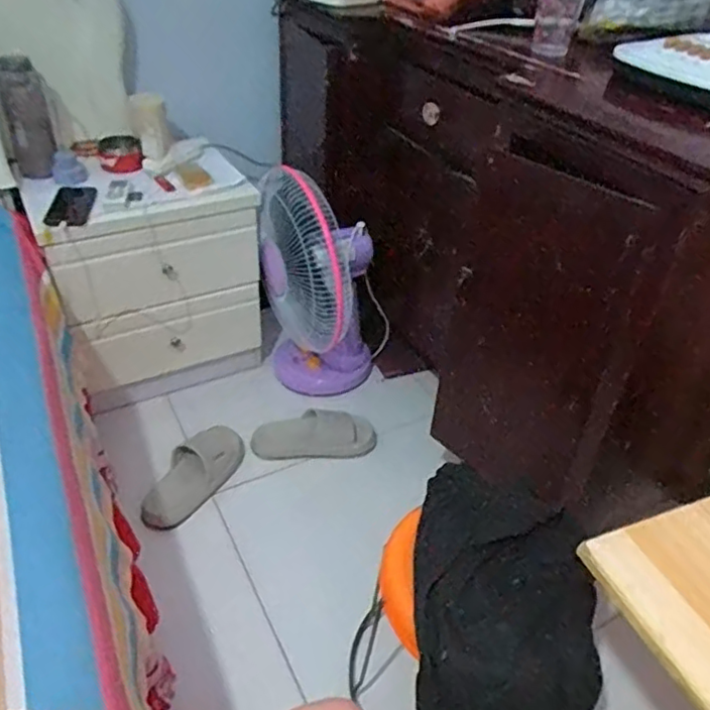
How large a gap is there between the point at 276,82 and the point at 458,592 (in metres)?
1.288

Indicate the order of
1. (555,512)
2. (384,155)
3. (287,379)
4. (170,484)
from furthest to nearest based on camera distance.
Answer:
(287,379) > (384,155) > (170,484) > (555,512)

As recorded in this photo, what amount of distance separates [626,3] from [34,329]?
1.119 metres

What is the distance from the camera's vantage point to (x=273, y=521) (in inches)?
52.64

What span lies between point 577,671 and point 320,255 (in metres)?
0.893

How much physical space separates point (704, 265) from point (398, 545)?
561mm

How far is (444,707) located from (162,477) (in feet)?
2.440

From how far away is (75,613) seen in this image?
0.839 m

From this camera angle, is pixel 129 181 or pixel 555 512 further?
pixel 129 181

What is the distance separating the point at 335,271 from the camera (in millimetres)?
1305

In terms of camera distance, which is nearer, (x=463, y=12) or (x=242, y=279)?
(x=463, y=12)

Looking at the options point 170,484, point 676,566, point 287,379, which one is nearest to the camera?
point 676,566

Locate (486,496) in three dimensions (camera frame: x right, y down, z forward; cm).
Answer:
(18.5, 19.9, 89.6)

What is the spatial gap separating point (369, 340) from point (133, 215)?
25.50 inches

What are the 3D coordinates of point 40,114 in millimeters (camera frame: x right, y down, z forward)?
(-635, -486, 1291)

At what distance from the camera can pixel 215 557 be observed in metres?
1.267

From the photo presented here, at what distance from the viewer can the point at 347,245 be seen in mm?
1463

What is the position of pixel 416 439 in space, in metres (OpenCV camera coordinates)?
(0.136, 0.187, 1.422)

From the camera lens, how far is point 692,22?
105.9cm

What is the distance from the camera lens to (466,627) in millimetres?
788

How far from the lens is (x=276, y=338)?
5.481 ft

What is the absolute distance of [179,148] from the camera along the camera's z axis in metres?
1.325

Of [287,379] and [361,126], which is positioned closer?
[361,126]
